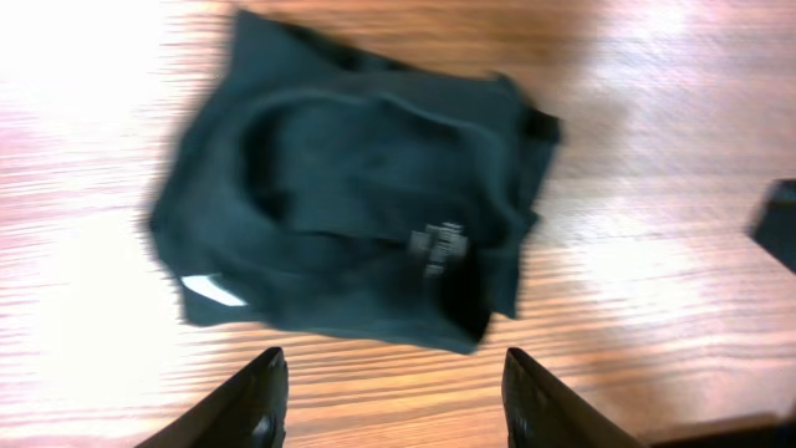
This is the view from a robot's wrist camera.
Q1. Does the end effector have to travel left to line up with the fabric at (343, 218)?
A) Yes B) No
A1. A

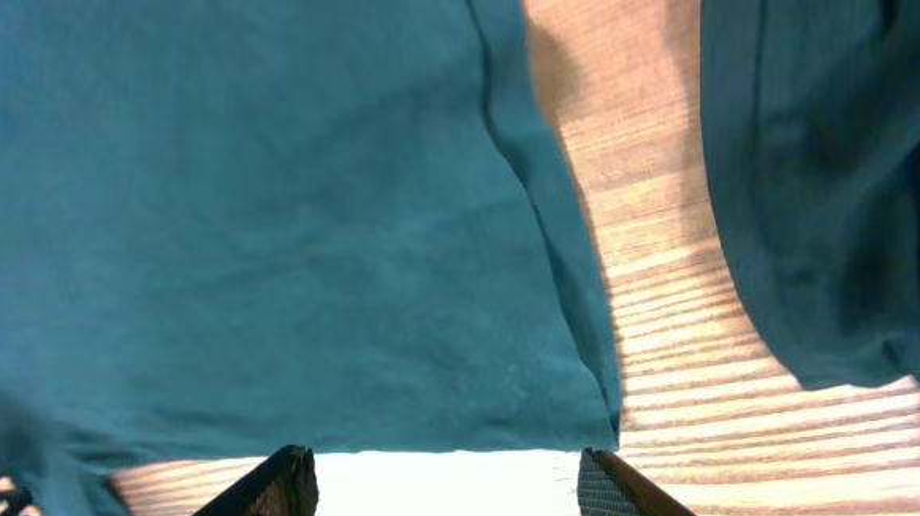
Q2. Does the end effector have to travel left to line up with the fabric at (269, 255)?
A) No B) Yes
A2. B

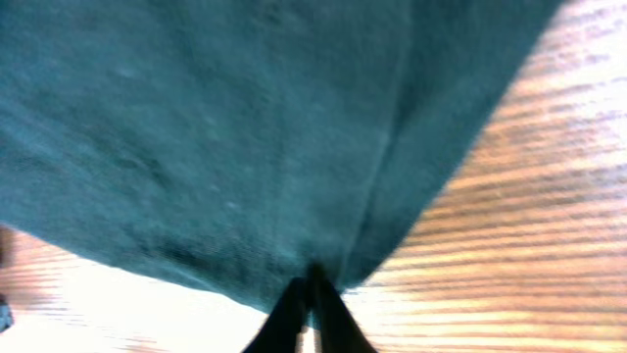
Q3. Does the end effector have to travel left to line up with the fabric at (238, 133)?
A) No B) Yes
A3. B

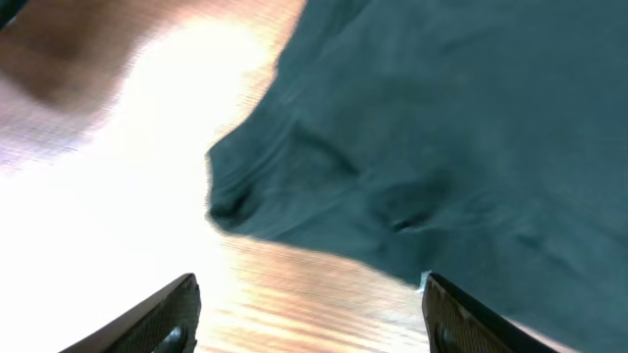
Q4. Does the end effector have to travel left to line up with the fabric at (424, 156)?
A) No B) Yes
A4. A

